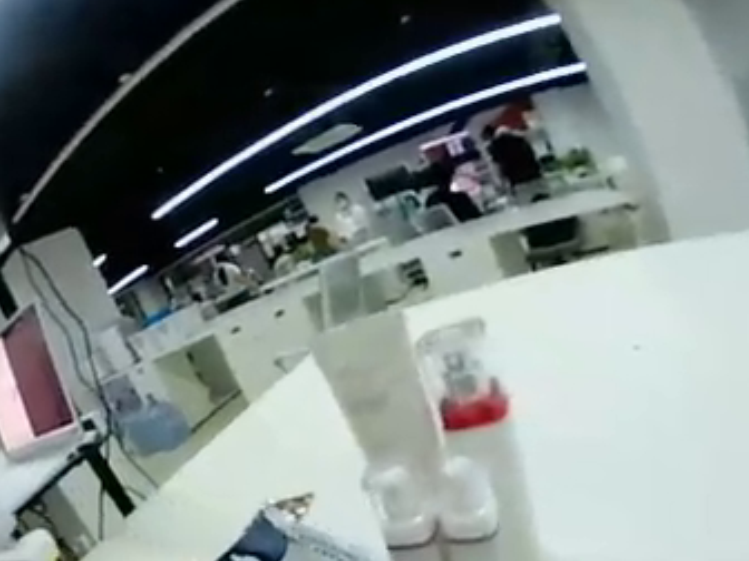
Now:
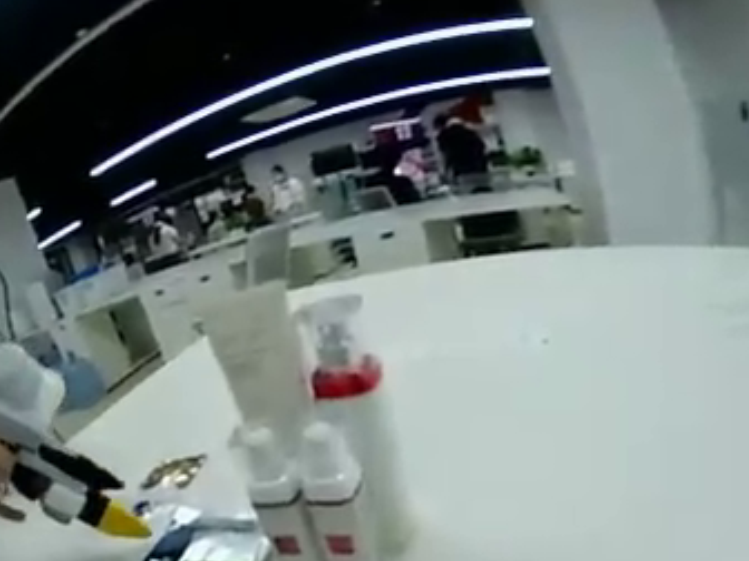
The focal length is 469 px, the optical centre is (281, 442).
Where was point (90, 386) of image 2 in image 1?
[173, 428]
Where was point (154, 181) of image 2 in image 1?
[216, 220]
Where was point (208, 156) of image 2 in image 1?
[266, 191]
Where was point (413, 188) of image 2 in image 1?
[472, 203]
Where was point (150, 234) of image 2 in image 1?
[216, 274]
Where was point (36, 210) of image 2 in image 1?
[101, 257]
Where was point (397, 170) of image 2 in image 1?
[453, 186]
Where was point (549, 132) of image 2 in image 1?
[594, 130]
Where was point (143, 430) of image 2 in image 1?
[244, 471]
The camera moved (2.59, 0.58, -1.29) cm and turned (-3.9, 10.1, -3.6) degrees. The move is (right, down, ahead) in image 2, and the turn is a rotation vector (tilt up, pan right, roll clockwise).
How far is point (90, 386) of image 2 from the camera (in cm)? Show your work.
Same point in image 1: (173, 428)
Lens distortion: too large to triangulate
Depth by eye ≈ 350.6 cm
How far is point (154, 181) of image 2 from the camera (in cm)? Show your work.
Same point in image 1: (216, 220)
Lens distortion: too large to triangulate
Depth by eye ≈ 487.7 cm
